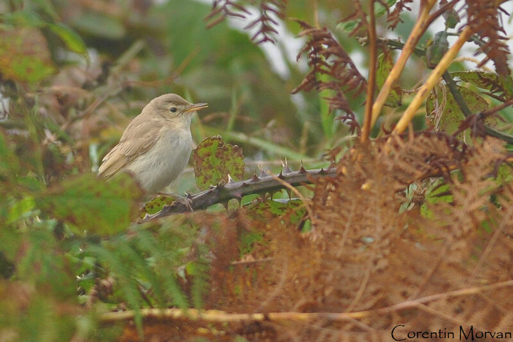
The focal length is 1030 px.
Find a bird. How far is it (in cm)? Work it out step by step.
Location: (154, 144)
Opposite edges: (108, 177), (189, 102)
Size in the image = √((189 - 108)² + (177 - 102)²) = 110 px
True size ≈ 7.0 cm
Distance from the camera = focal length · true size / size in the image = 1030 · 7.0 / 110 = 65.5 cm
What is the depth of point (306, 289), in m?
0.256
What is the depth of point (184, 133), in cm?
68.3
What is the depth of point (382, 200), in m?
0.260
